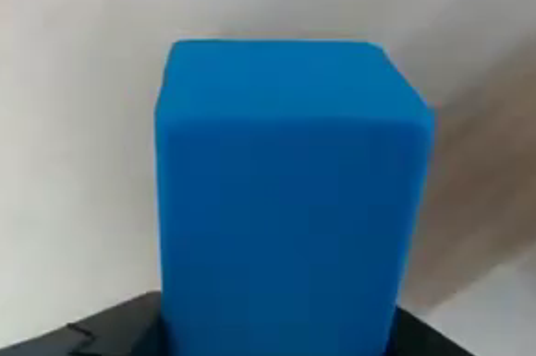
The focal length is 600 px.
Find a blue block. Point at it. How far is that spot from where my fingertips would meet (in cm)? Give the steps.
Where the fingertips would meet: at (251, 322), depth ≈ 11.0 cm
Blue block: at (294, 120), depth ≈ 6.7 cm
Ahead = object depth - fingertip depth = 6.7 - 11.0 = -4.3 cm
Right of the fingertips ≈ 0.1 cm
Down from the fingertips ≈ -3.0 cm
Straight-line distance = sqrt(ahead^2 + right^2 + down^2) = sqrt((-4.3)^2 + 0.1^2 + (-3.0)^2) = 5.2 cm
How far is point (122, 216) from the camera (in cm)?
12.0
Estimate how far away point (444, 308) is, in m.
0.115
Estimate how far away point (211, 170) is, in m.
0.071
